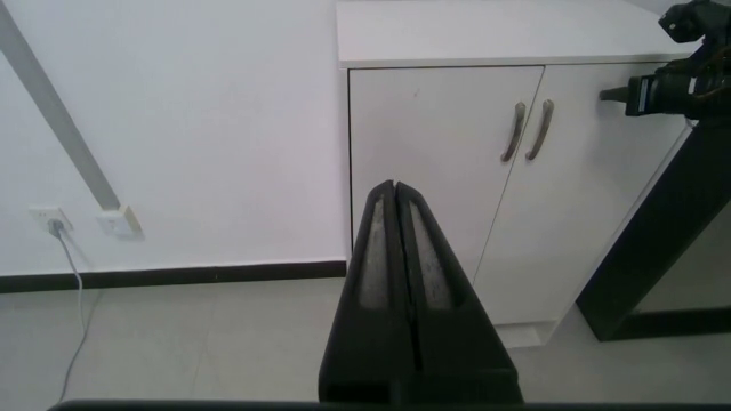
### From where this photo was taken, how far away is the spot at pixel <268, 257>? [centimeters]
It's 96.8cm away.

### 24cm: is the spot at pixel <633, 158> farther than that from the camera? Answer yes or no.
yes

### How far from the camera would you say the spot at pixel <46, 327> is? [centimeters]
Depth: 92.4cm.

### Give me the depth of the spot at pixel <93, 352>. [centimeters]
88.1cm, roughly.

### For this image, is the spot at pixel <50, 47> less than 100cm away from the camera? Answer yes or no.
yes

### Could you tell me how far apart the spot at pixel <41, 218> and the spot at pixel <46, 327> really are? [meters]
Approximately 0.293m.

